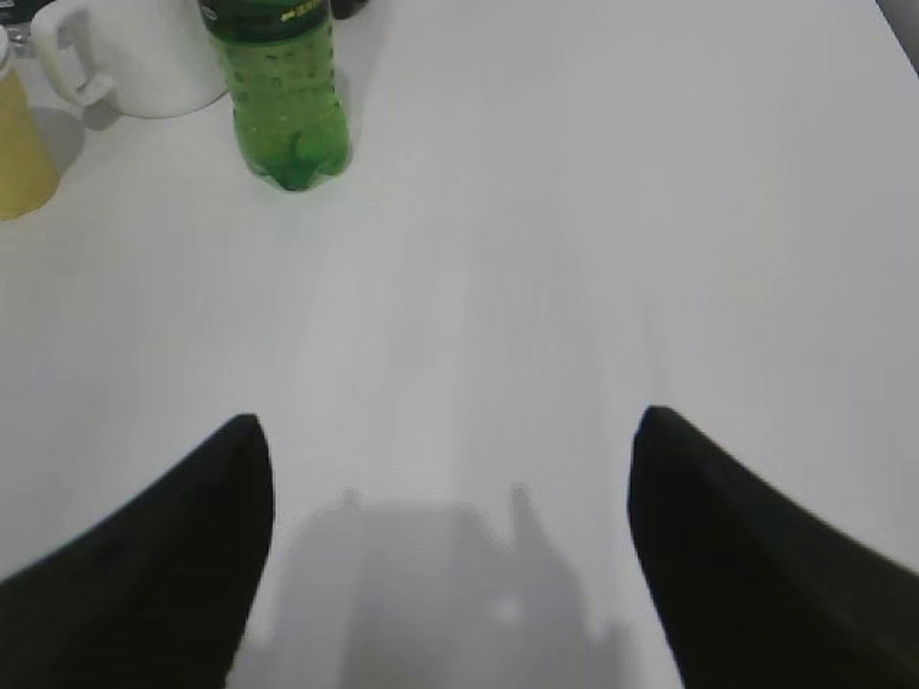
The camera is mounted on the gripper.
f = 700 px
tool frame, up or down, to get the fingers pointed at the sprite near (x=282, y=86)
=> Up
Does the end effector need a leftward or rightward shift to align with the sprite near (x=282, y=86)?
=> Left
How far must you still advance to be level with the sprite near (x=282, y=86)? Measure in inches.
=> Roughly 8.4 inches
